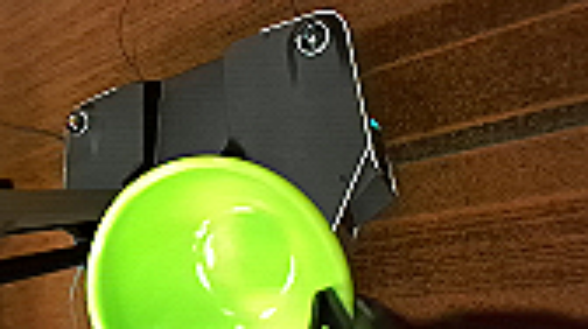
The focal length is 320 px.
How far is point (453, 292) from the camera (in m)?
0.661
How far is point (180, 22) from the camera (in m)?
0.964
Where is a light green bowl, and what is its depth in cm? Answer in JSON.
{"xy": [218, 253], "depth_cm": 16.3}
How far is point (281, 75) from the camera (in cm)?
49.5
